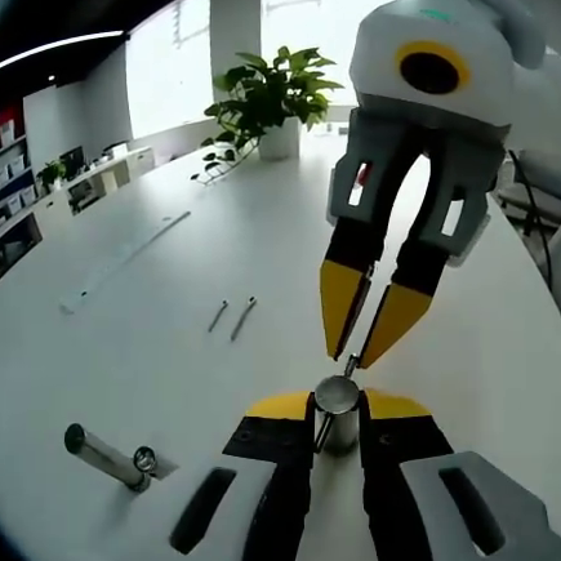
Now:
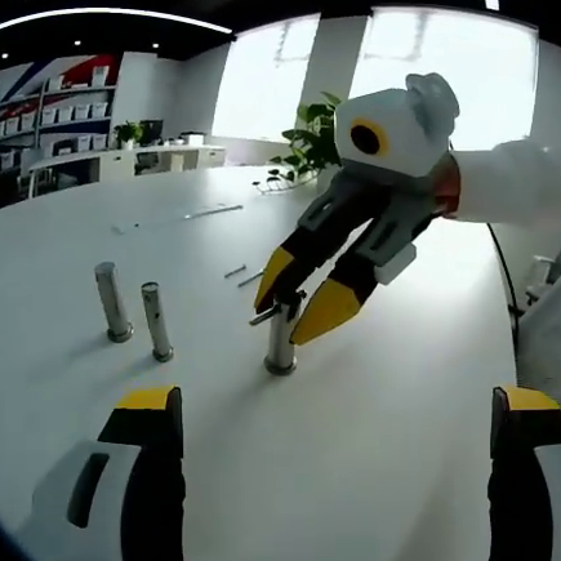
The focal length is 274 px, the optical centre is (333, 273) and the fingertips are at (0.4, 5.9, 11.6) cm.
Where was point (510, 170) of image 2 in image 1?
[550, 92]
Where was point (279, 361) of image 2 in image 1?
[340, 441]
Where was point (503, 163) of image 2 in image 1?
[547, 84]
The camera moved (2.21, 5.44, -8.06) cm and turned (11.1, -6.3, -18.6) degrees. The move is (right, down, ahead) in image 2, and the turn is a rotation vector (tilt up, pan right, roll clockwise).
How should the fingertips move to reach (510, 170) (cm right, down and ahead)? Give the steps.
Match in image 1: (550, 92)
Lens distortion: too large to triangulate
Depth ≈ 18.8 cm
Right of the camera ≈ 15.2 cm
Down from the camera ≈ -8.8 cm
From the fingertips = (right, down, depth) - fingertips = (15.2, -8.8, 18.8) - (0.4, 5.9, 11.6) = (14.8, -14.7, 7.2) cm
Between the fingers? no
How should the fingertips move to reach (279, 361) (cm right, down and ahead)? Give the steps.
Match in image 1: (340, 441)
Lens distortion: too large to triangulate
Depth ≈ 19.4 cm
Right of the camera ≈ -4.0 cm
Down from the camera ≈ 6.6 cm
From the fingertips = (right, down, depth) - fingertips = (-4.0, 6.6, 19.4) - (0.4, 5.9, 11.6) = (-4.4, 0.7, 7.8) cm
Between the fingers? no
